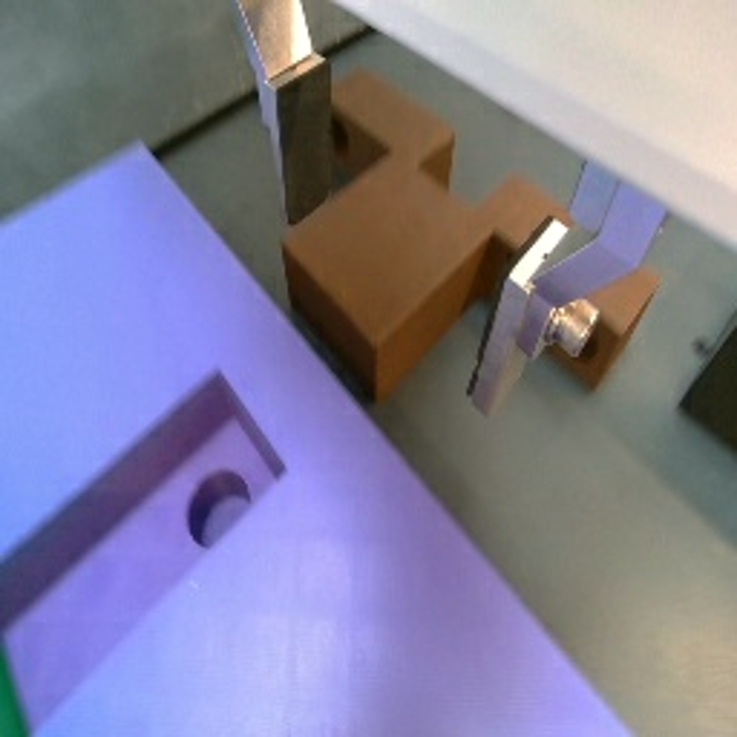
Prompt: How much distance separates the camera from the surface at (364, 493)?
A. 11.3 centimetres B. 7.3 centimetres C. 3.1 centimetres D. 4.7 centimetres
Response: A

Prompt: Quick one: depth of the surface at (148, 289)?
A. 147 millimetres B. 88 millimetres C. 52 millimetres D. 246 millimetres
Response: A

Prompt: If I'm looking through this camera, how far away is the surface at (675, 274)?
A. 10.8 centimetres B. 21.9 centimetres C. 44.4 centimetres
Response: B

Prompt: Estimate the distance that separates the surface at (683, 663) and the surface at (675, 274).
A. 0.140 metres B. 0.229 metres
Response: A

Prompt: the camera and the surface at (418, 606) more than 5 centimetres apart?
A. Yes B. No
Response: A

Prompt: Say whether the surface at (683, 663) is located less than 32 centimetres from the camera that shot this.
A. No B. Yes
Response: B

